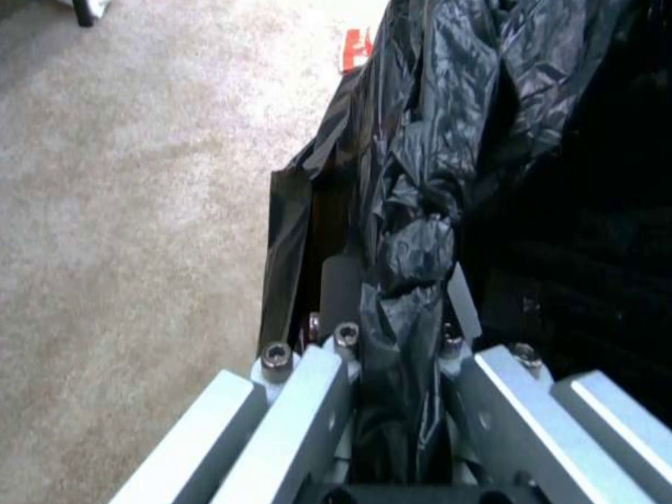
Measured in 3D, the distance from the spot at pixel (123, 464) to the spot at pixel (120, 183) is 0.321 metres.
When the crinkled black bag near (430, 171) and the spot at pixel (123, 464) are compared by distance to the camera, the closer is the crinkled black bag near (430, 171).
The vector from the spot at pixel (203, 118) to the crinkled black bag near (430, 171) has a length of 0.642 metres.
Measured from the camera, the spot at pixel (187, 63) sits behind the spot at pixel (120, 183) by 0.183 metres.
